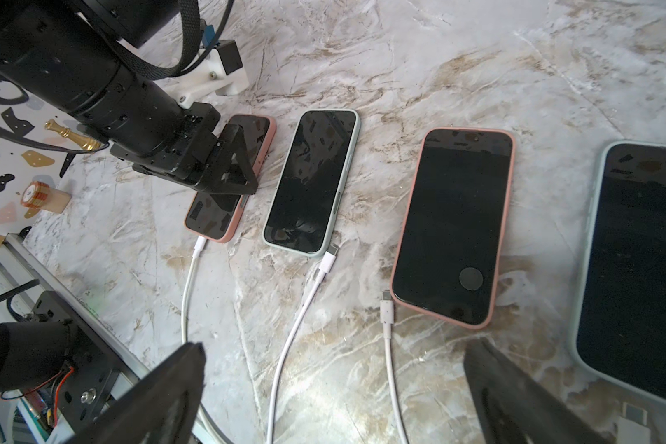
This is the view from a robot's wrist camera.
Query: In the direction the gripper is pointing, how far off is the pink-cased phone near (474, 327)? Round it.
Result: 7 centimeters
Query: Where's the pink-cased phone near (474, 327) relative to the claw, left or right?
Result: right
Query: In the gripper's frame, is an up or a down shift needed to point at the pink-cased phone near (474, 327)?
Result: down
